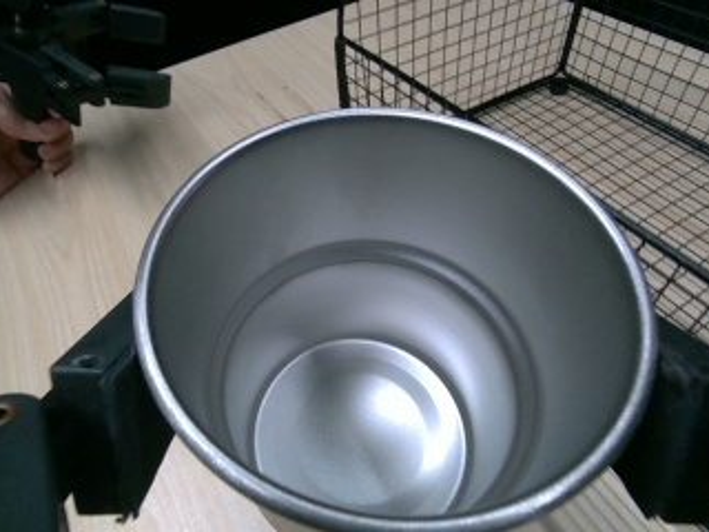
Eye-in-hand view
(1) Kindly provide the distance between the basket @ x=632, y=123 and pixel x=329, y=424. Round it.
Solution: 36cm
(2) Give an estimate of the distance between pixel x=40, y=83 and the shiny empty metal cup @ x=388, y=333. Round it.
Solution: 29cm
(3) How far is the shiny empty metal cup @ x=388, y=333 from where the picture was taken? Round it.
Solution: 12cm
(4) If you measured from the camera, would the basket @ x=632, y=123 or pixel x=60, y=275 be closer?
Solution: pixel x=60, y=275
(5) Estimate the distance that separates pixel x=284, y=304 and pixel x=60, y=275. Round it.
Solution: 27cm
